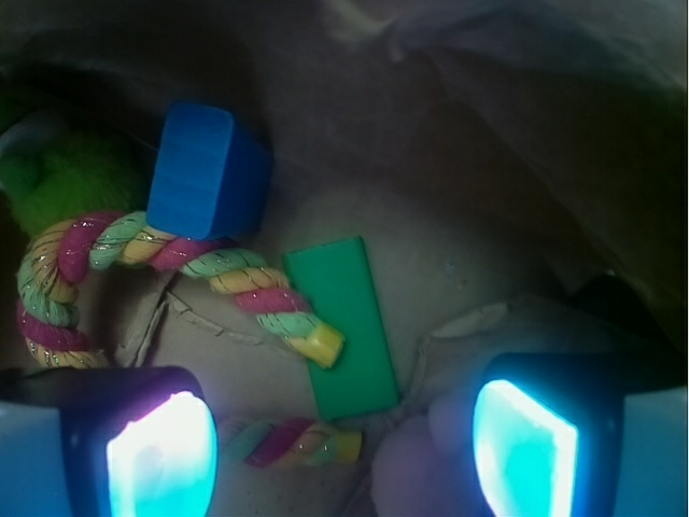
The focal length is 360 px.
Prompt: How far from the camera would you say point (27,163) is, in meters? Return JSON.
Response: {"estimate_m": 0.098}

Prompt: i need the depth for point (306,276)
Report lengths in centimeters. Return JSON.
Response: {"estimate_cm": 12.1}

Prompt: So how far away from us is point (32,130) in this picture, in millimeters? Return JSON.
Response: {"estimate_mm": 101}

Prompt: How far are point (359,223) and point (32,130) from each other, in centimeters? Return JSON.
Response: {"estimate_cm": 11.1}

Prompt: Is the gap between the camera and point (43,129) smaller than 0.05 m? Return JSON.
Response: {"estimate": false}

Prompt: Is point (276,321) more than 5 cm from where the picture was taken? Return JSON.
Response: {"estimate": true}

